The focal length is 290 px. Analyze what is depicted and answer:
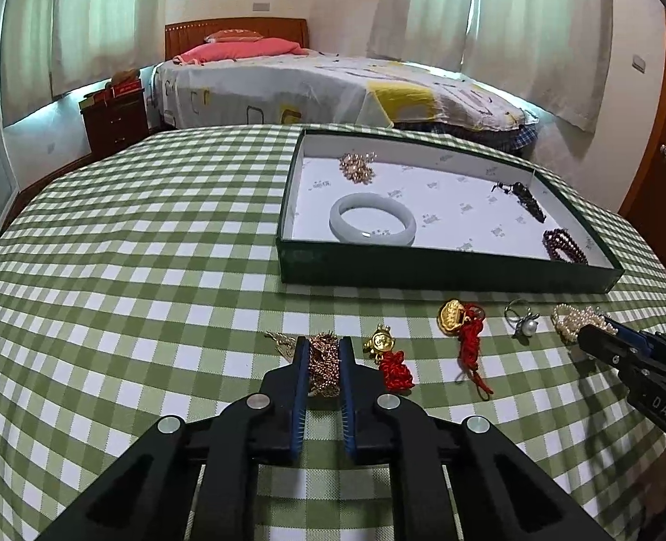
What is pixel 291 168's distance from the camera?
0.223 meters

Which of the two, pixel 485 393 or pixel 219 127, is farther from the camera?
pixel 219 127

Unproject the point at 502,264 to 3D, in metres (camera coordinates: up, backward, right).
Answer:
(0.004, -0.167, 0.112)

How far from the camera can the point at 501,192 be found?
0.315 metres

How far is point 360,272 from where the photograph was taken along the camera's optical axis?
0.563 ft

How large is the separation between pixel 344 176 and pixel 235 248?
0.480 feet

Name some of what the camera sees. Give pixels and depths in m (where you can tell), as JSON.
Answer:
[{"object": "green tray", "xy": [446, 273], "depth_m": 0.173}, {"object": "gold chain", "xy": [323, 366]}, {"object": "checked counter", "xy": [137, 277], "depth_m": 0.169}]

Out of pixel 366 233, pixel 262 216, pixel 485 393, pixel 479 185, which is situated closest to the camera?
pixel 485 393

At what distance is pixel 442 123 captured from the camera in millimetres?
625

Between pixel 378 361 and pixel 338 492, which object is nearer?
pixel 338 492

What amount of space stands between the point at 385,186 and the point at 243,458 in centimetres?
27.1

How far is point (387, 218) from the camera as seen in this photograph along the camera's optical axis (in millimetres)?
239

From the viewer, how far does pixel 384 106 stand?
49.1cm

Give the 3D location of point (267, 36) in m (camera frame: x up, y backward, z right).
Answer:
(2.077, -1.891, -0.561)

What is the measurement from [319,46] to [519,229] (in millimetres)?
2790

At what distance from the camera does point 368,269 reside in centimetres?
16.9

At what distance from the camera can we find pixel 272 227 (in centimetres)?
21.9

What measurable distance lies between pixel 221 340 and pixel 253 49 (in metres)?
2.143
